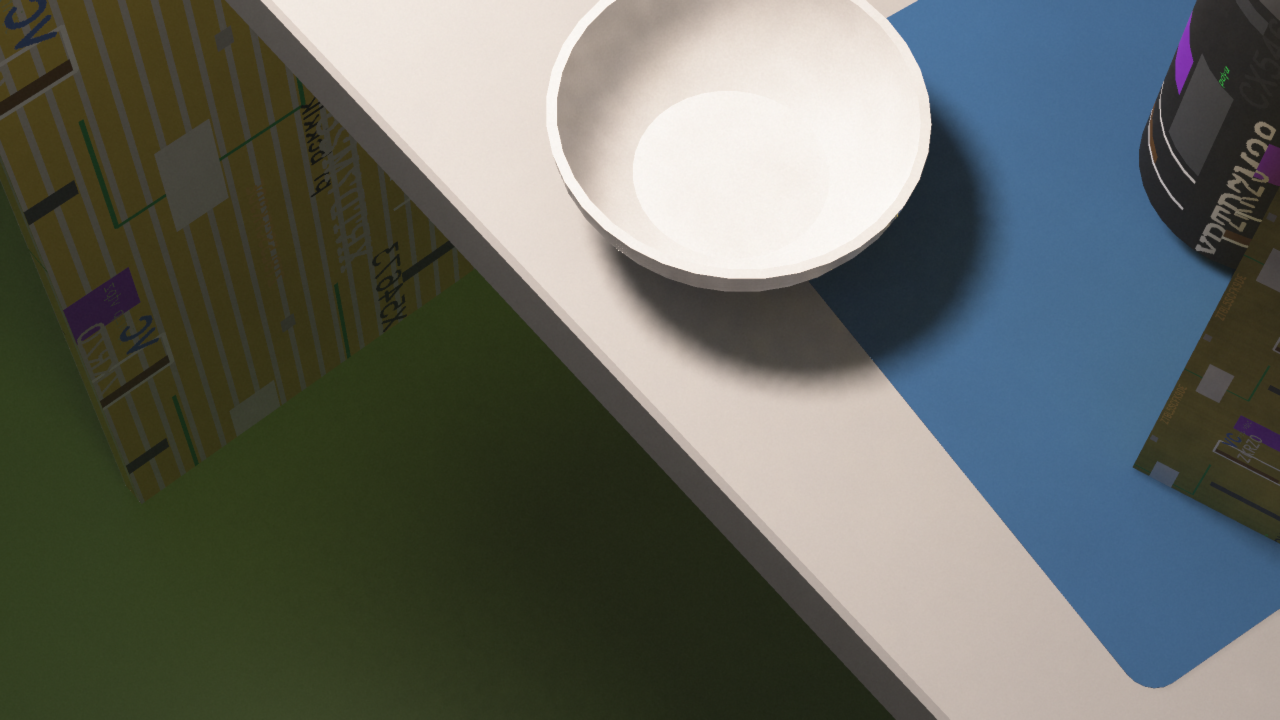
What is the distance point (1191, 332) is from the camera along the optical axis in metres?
0.662

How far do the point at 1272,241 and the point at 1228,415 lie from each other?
8.0cm

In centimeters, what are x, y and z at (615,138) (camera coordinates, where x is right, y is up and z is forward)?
(-0.7, 6.6, 67.7)

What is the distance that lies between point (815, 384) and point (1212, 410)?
0.373ft

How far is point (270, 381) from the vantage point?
1.609 metres

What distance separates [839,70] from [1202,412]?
0.156 m

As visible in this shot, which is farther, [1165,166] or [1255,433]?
[1165,166]

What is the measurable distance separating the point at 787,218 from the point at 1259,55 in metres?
0.147

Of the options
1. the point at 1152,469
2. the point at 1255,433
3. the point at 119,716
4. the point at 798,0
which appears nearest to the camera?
the point at 1255,433

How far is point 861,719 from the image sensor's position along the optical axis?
61.09 inches

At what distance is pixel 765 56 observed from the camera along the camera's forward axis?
689 mm

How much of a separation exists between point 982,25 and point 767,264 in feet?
0.377

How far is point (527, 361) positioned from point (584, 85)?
1.007 meters

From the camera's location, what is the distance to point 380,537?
1603mm

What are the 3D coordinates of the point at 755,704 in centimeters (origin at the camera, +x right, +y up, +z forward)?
(7.8, -23.4, 155.4)

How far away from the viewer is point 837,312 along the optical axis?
2.171 feet

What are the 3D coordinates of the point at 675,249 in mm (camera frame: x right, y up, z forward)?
(10, 32, 662)

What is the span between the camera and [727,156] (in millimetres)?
680

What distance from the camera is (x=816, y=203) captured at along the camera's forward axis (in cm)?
67.4

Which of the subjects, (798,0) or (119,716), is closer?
(798,0)

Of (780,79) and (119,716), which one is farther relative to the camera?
(119,716)

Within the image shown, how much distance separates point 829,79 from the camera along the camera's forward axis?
0.683 m

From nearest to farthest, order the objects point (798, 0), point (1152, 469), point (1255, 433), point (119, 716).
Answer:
point (1255, 433), point (1152, 469), point (798, 0), point (119, 716)
